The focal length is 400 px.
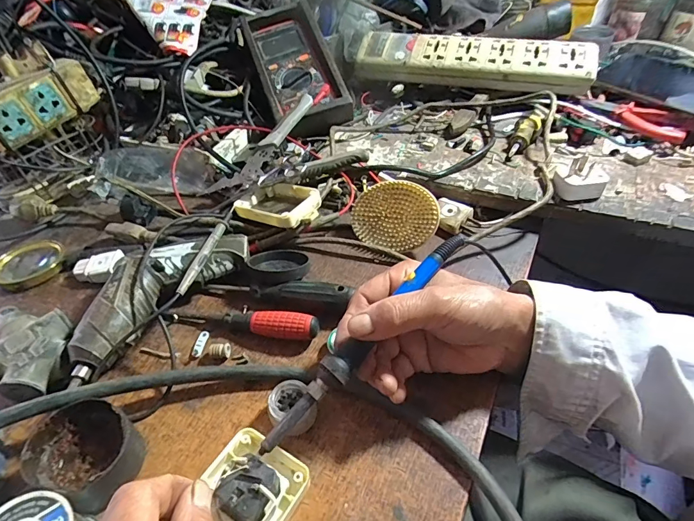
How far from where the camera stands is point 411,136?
56.0cm

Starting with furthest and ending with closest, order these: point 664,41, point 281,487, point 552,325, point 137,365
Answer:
point 664,41 → point 137,365 → point 552,325 → point 281,487

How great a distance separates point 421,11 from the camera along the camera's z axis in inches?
29.45

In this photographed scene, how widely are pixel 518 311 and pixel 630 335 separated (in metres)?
0.10

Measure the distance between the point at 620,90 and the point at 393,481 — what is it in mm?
614

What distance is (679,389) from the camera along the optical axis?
289 millimetres

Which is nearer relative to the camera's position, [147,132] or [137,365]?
[137,365]

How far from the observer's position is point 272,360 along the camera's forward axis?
1.097 feet

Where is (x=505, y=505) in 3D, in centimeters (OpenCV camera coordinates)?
(9.7, 15.1, 24.6)

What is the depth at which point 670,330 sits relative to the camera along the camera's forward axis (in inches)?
12.98

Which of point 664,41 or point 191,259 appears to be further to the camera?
point 664,41

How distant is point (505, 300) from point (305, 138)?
1.245 ft

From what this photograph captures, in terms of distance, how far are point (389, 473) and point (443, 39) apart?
614 mm

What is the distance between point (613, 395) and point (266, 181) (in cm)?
38.5

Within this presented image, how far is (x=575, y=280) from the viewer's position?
0.47m

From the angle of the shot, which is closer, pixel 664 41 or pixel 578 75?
pixel 578 75

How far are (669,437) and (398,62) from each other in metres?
0.55

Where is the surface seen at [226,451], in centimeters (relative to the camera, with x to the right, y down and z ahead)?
(-8.1, 12.9, 27.0)

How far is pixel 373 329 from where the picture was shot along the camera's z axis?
26.3cm

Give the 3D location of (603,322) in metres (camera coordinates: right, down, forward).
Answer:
(0.193, 0.046, 0.299)

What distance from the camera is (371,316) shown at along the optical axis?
265 millimetres

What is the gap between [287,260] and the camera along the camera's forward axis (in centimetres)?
41.6

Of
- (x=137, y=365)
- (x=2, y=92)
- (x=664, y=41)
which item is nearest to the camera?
(x=137, y=365)
